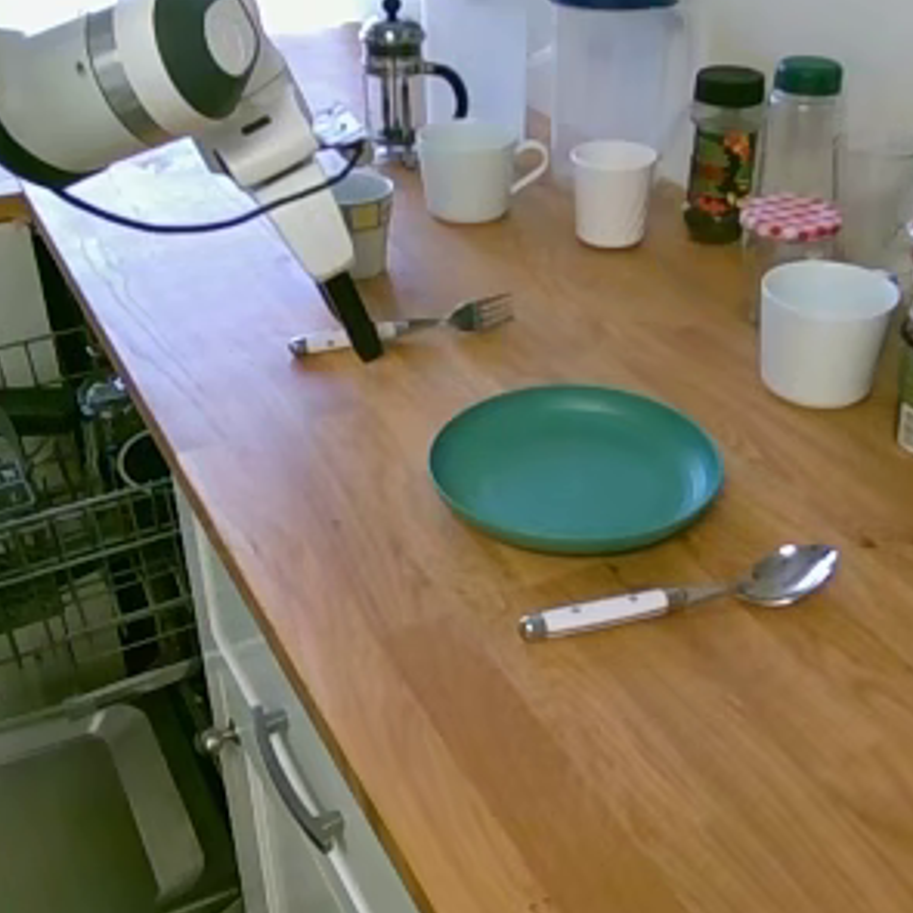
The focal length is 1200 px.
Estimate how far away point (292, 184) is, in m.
0.820
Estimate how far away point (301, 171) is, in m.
0.823
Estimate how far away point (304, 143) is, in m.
0.813
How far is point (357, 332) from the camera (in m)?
0.927
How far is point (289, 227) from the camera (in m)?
0.825
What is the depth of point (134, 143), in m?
0.761
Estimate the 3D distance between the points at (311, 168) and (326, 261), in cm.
6.4
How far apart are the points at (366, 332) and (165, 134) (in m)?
0.230
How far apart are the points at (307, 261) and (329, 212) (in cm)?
3.8
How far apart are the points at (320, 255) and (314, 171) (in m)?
0.057
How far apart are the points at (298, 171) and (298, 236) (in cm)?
4.4
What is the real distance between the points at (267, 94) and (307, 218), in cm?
9.3
